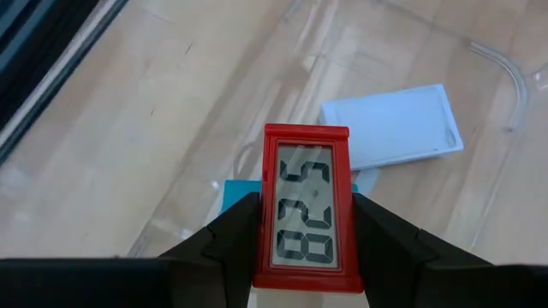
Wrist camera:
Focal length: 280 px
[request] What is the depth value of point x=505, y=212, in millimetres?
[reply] 141 mm
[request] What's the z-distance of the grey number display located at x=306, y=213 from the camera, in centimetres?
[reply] 9.9 cm
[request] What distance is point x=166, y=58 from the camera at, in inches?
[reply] 6.6 in
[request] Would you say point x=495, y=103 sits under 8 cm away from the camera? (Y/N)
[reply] N
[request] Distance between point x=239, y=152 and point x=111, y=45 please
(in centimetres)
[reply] 10.7 cm
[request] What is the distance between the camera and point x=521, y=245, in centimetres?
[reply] 13.8 cm
